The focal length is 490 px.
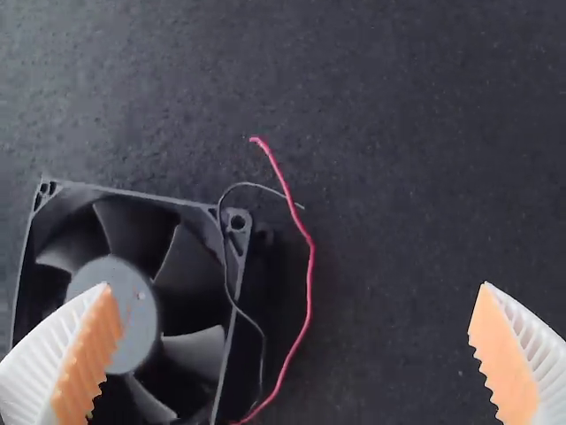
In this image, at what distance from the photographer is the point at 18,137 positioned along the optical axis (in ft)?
0.710

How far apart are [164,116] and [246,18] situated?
0.189ft

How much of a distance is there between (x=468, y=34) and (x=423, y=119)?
0.157 feet

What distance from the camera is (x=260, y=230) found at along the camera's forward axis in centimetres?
17.6

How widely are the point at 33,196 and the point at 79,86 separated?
0.193 feet

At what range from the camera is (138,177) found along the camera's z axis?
195 millimetres

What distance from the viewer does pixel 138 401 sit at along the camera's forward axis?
0.493 feet

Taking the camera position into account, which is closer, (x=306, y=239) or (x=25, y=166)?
(x=306, y=239)

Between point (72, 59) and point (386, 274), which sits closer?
point (386, 274)

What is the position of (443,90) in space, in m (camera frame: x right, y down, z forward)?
(0.061, -0.052, 0.178)

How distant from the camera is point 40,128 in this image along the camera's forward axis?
214 millimetres

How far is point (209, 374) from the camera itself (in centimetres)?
15.2

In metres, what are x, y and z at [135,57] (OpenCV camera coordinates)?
(-0.073, -0.079, 0.209)

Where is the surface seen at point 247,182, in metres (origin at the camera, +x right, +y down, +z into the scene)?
(-0.016, -0.015, 0.185)

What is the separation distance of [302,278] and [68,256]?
8.8 cm

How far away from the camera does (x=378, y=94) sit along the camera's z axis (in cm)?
18.3

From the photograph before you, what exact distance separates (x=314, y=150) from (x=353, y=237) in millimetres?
36

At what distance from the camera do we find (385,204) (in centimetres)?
17.4

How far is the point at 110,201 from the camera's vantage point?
16.2cm
